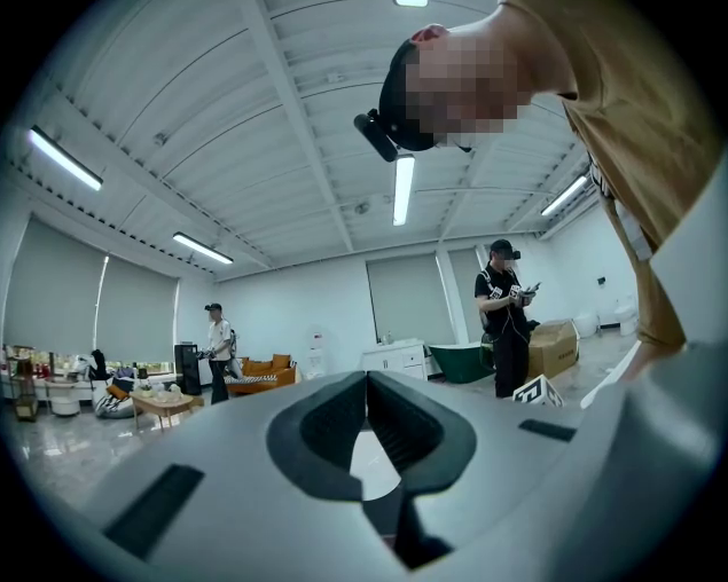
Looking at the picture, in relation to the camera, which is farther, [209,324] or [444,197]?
[209,324]

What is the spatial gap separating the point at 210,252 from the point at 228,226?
50.6 cm

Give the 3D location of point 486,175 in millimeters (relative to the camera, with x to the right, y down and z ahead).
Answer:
(1737, -1622, 1846)

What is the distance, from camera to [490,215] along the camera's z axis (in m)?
2.823

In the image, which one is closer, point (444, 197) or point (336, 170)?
point (336, 170)

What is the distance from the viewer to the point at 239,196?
169.4cm

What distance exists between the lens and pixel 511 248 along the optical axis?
1.190 meters

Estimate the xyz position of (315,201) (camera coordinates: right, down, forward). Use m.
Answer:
(-0.646, -1.210, 2.103)

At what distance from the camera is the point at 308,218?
95.78 inches

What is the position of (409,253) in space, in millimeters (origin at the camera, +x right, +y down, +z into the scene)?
(942, -765, 3418)

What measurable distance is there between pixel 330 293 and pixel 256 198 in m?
2.081

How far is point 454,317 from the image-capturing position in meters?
3.051

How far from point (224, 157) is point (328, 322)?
2.909 meters

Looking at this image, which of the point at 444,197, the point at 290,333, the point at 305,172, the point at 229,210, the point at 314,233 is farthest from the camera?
the point at 290,333

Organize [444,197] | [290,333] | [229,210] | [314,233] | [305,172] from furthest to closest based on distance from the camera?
1. [290,333]
2. [314,233]
3. [444,197]
4. [229,210]
5. [305,172]

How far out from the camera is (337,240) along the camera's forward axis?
3.163m

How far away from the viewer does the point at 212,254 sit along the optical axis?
218.8cm

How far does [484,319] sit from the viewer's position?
1.360 metres

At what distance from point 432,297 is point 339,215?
230.1cm

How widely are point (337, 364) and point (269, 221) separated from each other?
2688mm

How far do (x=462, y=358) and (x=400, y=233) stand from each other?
2452 mm

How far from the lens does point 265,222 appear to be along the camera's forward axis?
90.88 inches

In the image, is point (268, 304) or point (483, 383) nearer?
point (483, 383)
